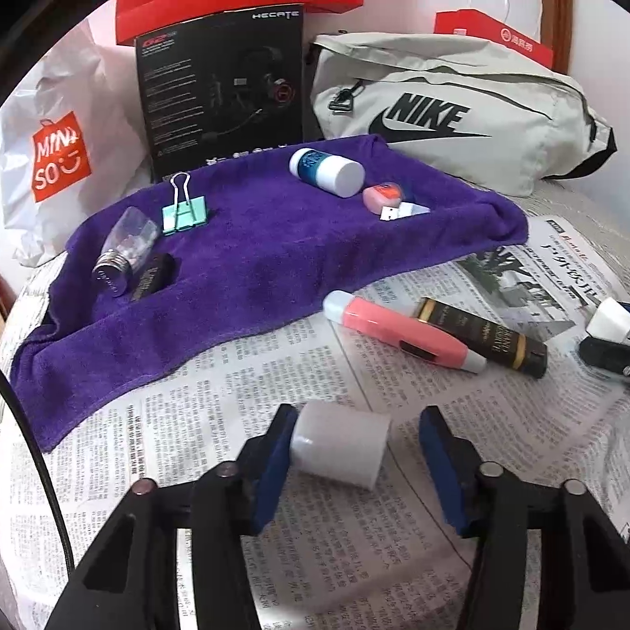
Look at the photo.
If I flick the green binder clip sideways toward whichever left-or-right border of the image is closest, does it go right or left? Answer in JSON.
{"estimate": "left"}
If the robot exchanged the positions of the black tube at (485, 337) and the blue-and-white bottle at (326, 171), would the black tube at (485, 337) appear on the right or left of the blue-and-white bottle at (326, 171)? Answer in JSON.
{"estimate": "left"}
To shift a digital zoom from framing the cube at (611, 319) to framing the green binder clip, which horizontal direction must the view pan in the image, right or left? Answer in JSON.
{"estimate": "left"}
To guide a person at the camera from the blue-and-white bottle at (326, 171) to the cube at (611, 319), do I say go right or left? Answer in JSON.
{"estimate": "right"}
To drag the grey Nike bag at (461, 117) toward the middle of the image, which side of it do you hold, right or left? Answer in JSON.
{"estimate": "left"}
